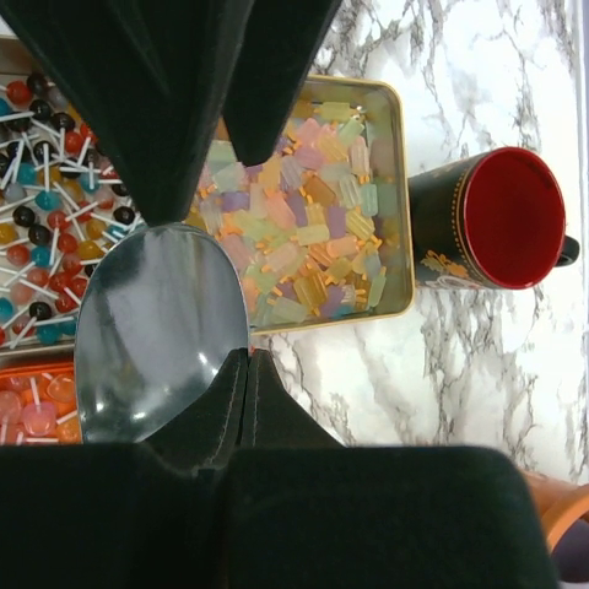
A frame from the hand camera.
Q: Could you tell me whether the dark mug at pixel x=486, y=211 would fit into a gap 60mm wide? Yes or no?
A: no
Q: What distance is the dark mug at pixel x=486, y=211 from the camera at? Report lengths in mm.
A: 372mm
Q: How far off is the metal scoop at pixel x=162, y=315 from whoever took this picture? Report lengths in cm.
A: 15.8cm
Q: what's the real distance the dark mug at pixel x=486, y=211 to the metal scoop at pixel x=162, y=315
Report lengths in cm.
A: 30.3cm
